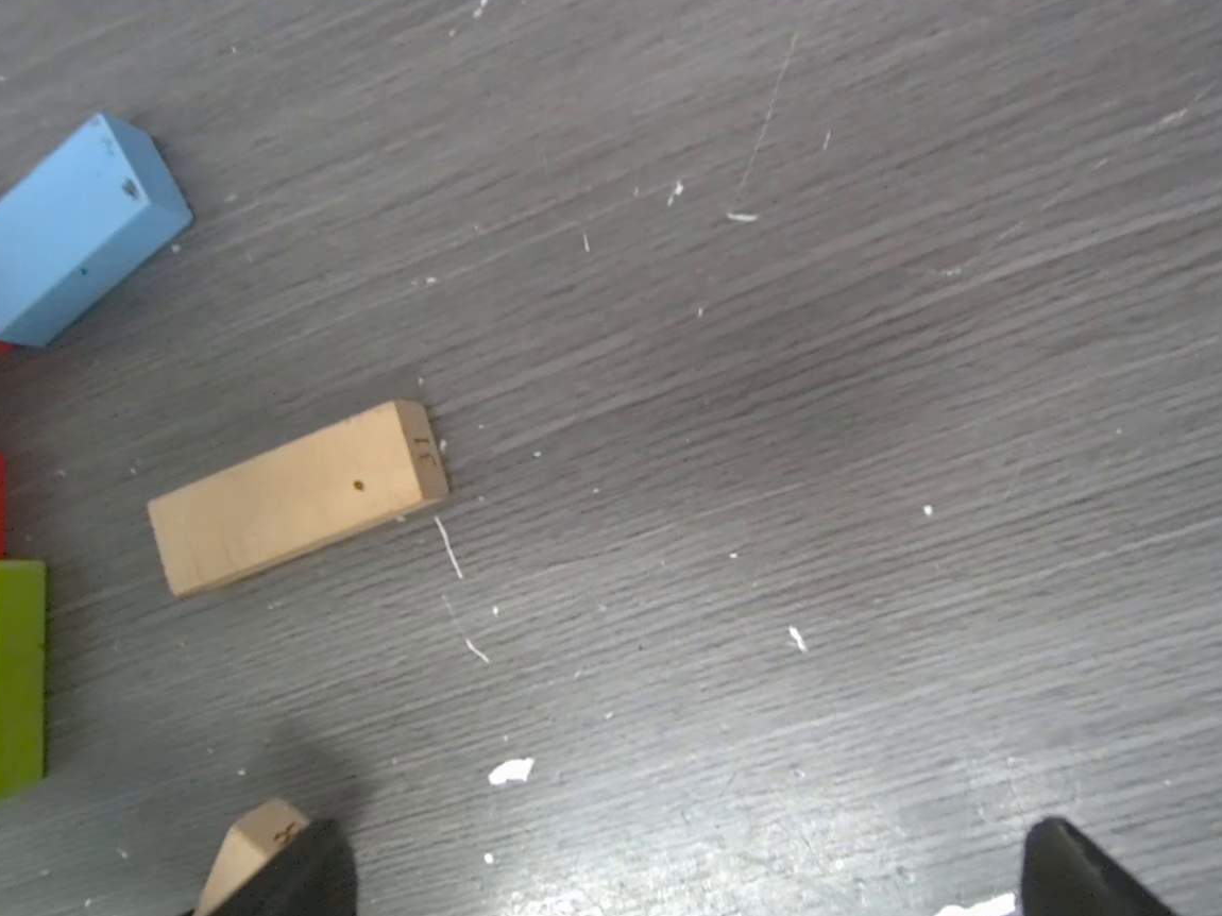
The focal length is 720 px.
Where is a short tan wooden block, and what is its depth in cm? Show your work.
Location: (355, 476)
Edge pixels: (159, 552), (435, 443)
Span in the image = sqrt((435 - 159)^2 + (552 - 443)^2) = 297 px
Real span: about 7.8 cm
Distance from the camera = focal length * real span / span in the image = 720 * 7.8 / 297 = 18.9 cm
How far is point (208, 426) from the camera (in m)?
0.203
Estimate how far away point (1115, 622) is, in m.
0.158
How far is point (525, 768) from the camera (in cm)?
18.5
